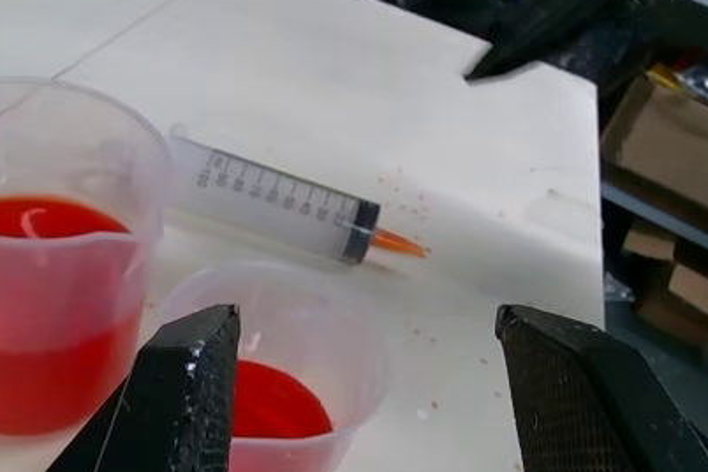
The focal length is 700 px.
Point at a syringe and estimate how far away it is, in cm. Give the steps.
Location: (224, 187)
Edges: (281, 242), (302, 180)
Apparent size = √((302 − 281)² + (242 − 180)²) = 65 px
Physical size ≈ 3.6 cm
Distance from the camera = focal length × physical size / apparent size = 700 × 3.6 / 65 = 38.8 cm
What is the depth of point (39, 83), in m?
0.265
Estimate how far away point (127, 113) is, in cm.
26.9
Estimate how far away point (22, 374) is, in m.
0.244
